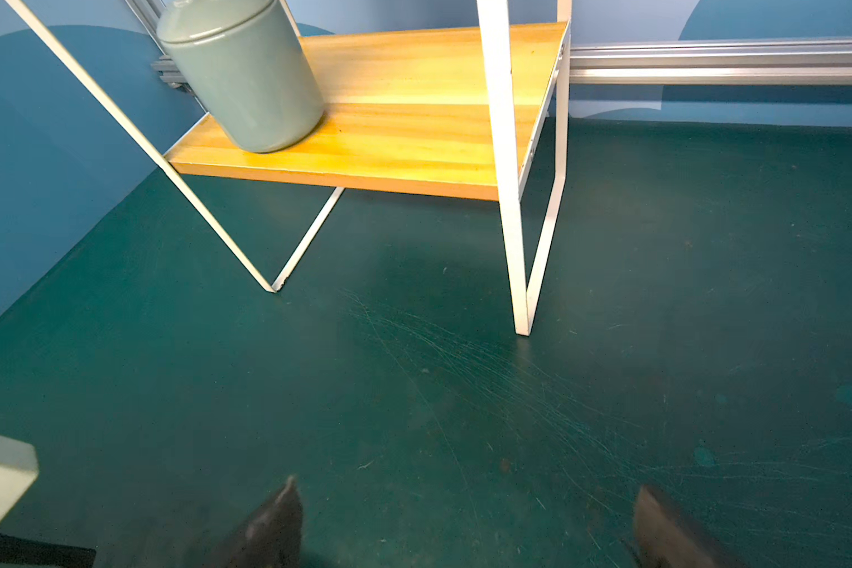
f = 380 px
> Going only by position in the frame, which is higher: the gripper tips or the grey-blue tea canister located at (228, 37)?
The grey-blue tea canister located at (228, 37)
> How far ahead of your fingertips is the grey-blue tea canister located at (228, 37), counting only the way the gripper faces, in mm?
Approximately 204 mm
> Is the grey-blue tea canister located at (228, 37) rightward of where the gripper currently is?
No
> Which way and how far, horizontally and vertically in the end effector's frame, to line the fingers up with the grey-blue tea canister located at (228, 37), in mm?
141 mm left, 120 mm up
